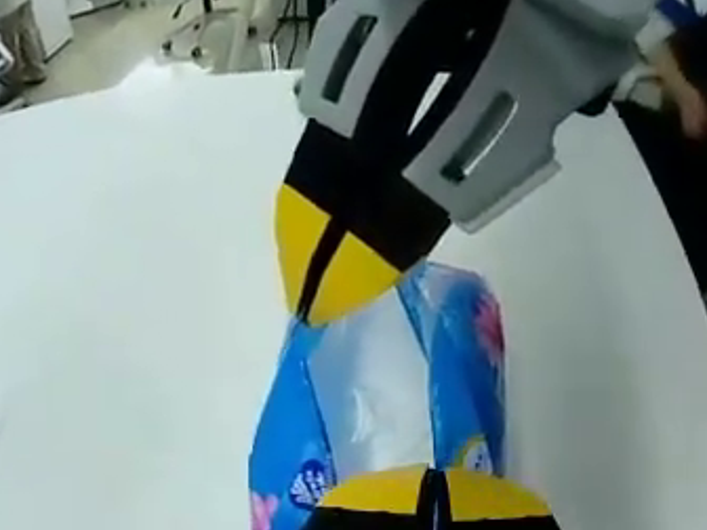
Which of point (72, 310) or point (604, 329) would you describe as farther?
point (72, 310)

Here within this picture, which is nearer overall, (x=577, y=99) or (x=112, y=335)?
(x=577, y=99)

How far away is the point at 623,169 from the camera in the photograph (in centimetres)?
38.2

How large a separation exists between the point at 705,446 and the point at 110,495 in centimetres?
40.0

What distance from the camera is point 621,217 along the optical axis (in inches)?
13.46

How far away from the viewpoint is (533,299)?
299 millimetres

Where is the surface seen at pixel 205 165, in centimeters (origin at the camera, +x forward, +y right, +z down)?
(41.6, -15.0, -9.7)

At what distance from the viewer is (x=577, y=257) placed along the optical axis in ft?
1.044

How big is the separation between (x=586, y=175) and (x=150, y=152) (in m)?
0.452

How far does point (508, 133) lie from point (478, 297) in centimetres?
7.0

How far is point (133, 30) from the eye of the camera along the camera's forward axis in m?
2.701

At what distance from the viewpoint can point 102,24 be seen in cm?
296.1

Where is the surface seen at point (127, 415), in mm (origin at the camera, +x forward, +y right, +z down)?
(266, -160, 100)

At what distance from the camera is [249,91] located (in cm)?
49.9

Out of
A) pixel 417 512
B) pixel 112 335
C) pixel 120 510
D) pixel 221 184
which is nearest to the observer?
pixel 417 512

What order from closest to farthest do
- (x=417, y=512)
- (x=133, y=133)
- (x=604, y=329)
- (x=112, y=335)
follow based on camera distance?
1. (x=417, y=512)
2. (x=604, y=329)
3. (x=112, y=335)
4. (x=133, y=133)

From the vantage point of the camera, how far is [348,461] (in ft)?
0.427

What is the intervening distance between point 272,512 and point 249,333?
0.177 meters

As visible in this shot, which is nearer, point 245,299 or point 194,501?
point 194,501

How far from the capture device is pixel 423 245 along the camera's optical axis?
12.0 cm

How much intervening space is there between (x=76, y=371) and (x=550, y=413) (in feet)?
1.113

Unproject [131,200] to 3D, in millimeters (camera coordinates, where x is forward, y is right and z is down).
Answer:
(395, -221, -61)

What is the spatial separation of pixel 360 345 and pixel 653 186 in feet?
1.251
